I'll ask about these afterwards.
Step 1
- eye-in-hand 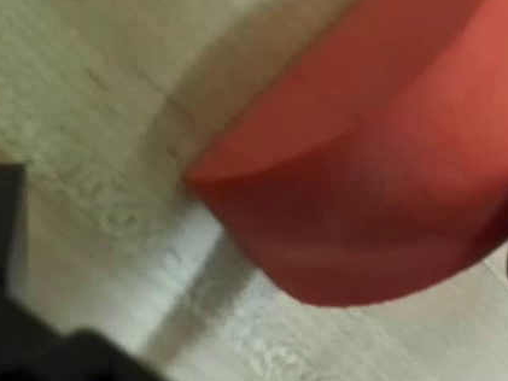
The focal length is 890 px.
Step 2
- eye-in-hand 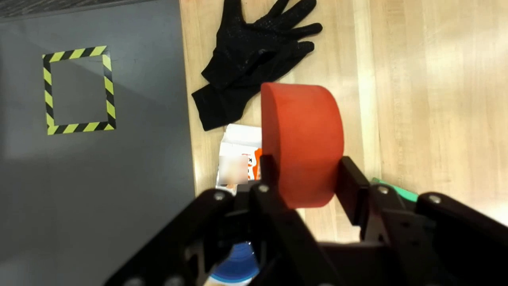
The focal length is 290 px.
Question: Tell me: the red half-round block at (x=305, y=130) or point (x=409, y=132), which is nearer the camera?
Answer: The closer one is the red half-round block at (x=305, y=130).

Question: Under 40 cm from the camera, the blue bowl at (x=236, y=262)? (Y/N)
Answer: N

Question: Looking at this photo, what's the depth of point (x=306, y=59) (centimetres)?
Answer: Estimated at 52 cm.

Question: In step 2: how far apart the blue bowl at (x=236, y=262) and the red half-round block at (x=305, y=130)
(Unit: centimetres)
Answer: About 41 cm apart.

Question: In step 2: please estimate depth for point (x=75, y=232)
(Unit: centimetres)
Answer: About 187 cm.

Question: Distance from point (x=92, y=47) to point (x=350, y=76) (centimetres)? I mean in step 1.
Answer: It's about 5 cm.

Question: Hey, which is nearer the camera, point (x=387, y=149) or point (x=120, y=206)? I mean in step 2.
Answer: Point (x=387, y=149), by the look of it.

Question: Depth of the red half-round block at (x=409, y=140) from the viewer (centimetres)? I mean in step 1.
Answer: It's 16 cm away.

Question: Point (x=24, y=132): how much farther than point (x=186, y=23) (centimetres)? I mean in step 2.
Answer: Close to 134 cm.

